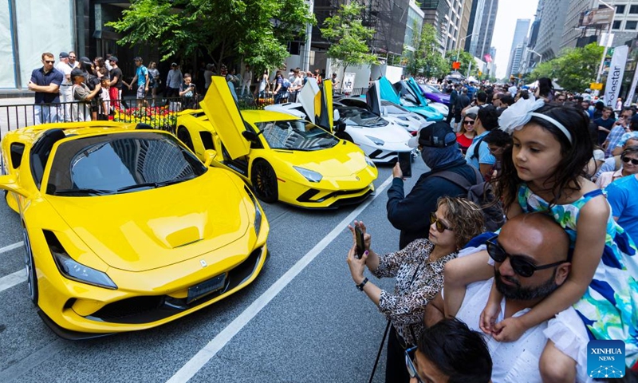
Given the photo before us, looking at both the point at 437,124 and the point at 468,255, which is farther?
the point at 437,124

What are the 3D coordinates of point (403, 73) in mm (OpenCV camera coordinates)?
(10564, -14869, 48875)

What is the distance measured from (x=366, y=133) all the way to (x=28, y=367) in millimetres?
7781

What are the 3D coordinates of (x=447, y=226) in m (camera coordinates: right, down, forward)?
(0.66, 0.18, 1.99)

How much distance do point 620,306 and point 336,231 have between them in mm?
4060

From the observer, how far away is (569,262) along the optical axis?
4.51 ft

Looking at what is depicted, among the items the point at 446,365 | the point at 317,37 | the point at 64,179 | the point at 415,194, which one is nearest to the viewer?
the point at 446,365

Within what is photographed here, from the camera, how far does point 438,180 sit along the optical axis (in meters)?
2.71

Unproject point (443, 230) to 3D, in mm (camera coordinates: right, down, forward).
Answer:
(639, 203, 2006)

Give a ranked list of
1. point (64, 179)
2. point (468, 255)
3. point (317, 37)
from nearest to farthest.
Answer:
point (468, 255)
point (64, 179)
point (317, 37)

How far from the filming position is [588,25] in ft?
255

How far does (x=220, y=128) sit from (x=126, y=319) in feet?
12.6

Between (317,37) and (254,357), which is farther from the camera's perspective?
(317,37)

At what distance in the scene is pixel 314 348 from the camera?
9.93 ft

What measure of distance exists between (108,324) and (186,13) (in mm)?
10600

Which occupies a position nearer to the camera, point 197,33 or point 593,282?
point 593,282

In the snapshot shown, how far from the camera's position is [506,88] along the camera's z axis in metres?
25.5

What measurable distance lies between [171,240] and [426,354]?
7.92 ft

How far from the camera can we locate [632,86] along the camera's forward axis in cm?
1512

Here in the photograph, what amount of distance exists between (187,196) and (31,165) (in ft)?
5.29

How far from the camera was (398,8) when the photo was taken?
4488 centimetres

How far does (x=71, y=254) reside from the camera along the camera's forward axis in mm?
2844

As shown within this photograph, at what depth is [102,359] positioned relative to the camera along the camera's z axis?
2.75 meters
